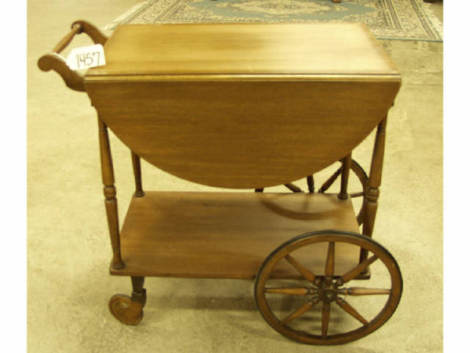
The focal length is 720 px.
The paper tag appears at a camera distance of 1.59 m.
Of the two, the wooden tea trolley and the surface at (411, 180), the one nearest the camera is the wooden tea trolley.
Depth-wise, of the wooden shelf at pixel (229, 234) and the surface at (123, 126), the nearer is the surface at (123, 126).
The estimated depth of the wooden tabletop from the camera is 1.70 m.
Going straight from the wooden shelf at pixel (229, 234) to the surface at (277, 41) covers 0.52 m.
